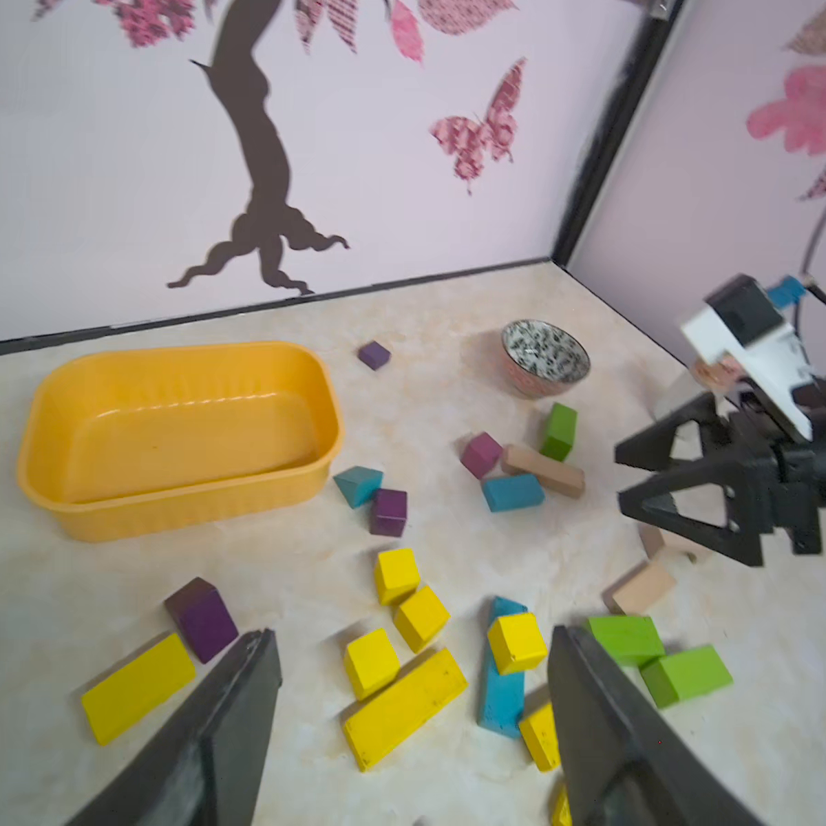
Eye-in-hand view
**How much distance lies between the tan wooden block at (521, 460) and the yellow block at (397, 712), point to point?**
10.7 inches

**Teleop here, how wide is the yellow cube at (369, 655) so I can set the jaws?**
1.4 inches

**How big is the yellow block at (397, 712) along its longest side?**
3.6 inches

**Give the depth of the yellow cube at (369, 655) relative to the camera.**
13.0 inches

